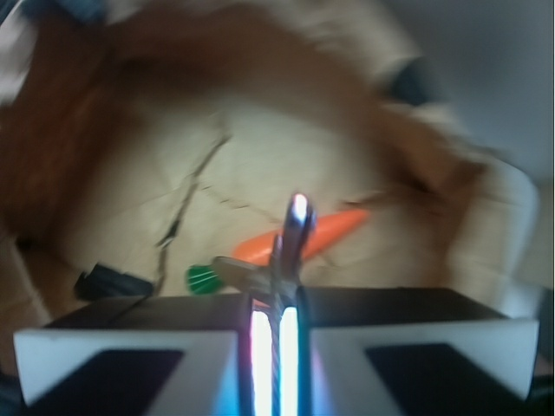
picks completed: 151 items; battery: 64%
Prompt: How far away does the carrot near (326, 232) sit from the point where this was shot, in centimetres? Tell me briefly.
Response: Estimated at 18.9 centimetres.

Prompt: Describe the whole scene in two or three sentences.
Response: A gripper with two dark and pale jaws reaches down over a creased, tan surface surrounded by brown, crumpled-looking material. An orange carrot-shaped object with a green end lies near the middle, partly hidden by the gripper. A small black object and a thin dark strip lie to the left.

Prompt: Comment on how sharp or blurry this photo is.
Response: Much of the photo is blurry, especially toward the edges and background.

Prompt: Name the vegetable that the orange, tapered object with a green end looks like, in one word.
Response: Carrot

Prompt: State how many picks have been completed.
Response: 151 items

